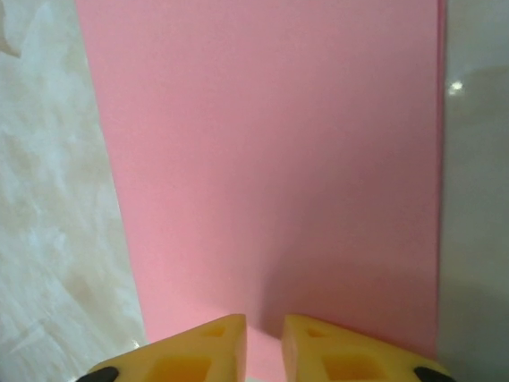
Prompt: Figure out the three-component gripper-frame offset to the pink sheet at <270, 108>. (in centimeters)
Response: right: 0.0, then up: 5.7, then forward: 0.9

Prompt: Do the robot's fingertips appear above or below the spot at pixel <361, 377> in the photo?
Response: above

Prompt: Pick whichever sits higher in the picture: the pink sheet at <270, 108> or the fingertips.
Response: the pink sheet at <270, 108>

